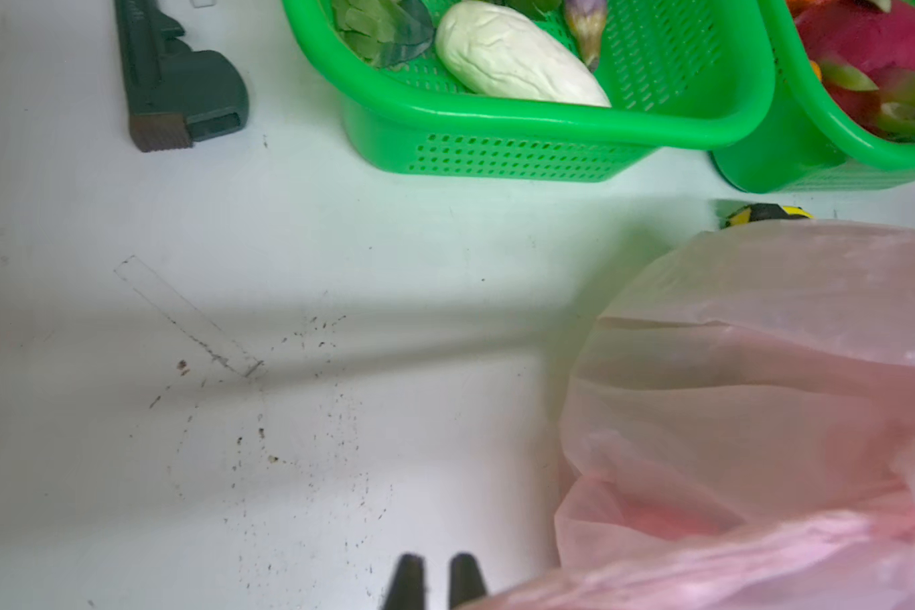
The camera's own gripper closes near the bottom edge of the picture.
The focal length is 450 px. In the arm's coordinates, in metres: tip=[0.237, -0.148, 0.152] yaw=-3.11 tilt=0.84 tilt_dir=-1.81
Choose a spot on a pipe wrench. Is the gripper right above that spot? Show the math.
Pipe wrench: at (173, 76)
Where the gripper would land: (354, 533)
Gap right in the picture ≈ -0.110 m
Gap up in the picture ≈ 0.214 m
Picture right, in the arm's axes = (cos(yaw), sin(yaw)) = (cos(-3.11), sin(-3.11)) = (-1.000, -0.032)
Picture up, in the arm's axes = (-sin(yaw), cos(yaw)) = (0.032, -1.000)
Move = gap right × picture right + gap up × picture up = -0.110 × (-1.000, -0.032) + 0.214 × (0.032, -1.000) = (0.117, -0.210) m
New position = tip + move = (0.237, -0.148) + (0.117, -0.210) = (0.354, -0.358) m
Distance to move = √(0.117² + (-0.210)²) = 0.240 m
Lined up (within 0.02 m)? 0.240 ≥ 0.02, so no
